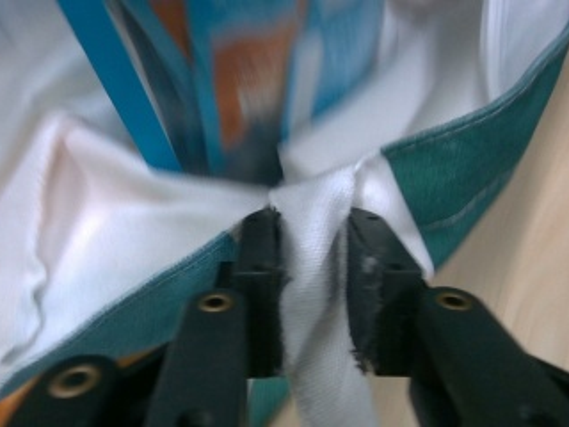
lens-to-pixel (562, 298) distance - 0.162 metres
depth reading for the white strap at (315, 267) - 0.096 metres
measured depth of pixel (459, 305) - 0.071 metres
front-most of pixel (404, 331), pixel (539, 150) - pixel (404, 331)
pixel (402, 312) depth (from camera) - 0.074 metres
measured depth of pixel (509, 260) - 0.172 metres
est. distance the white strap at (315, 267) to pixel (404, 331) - 0.028 metres
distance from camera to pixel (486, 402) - 0.050 metres
